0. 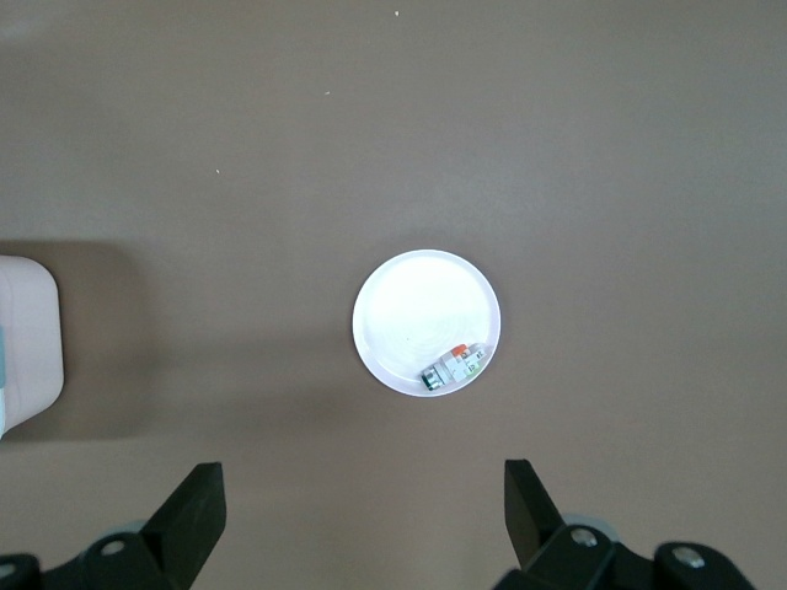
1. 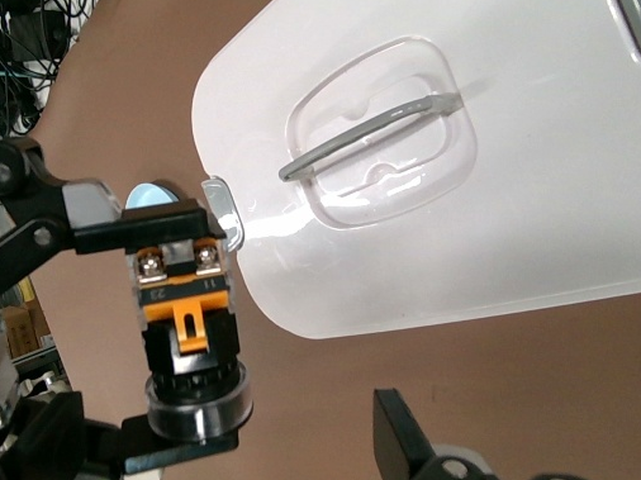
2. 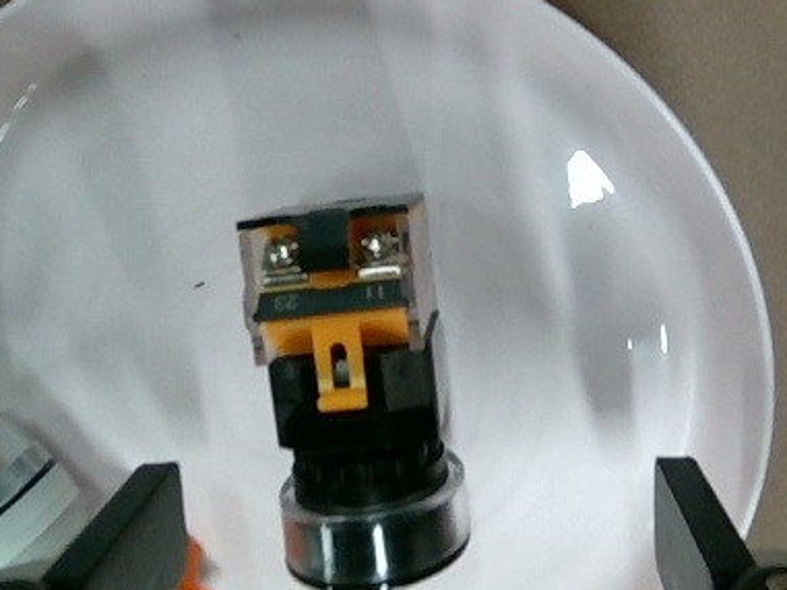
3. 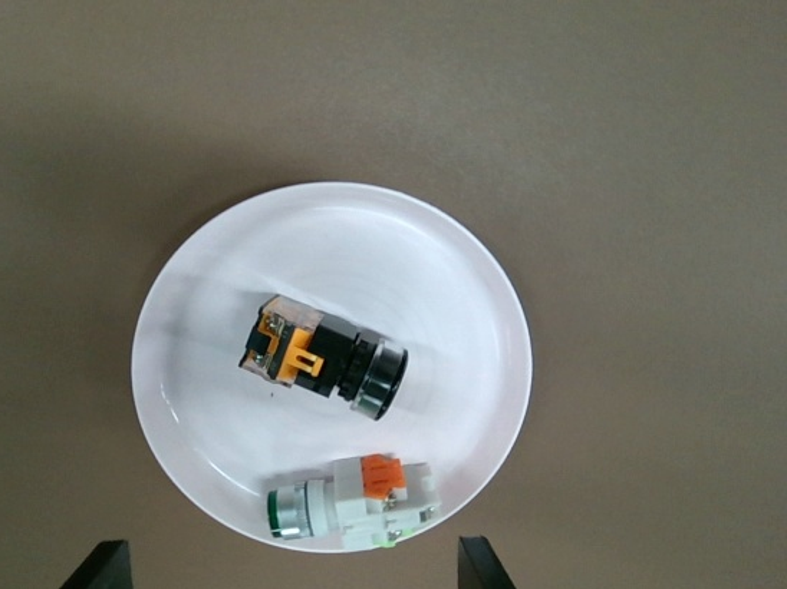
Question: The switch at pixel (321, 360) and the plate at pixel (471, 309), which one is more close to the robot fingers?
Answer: switch

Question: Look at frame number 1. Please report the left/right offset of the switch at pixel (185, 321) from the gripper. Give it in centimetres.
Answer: 1.2 left

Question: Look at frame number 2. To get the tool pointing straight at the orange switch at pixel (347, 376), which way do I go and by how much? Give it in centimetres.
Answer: 1.0 left; 3.0 up

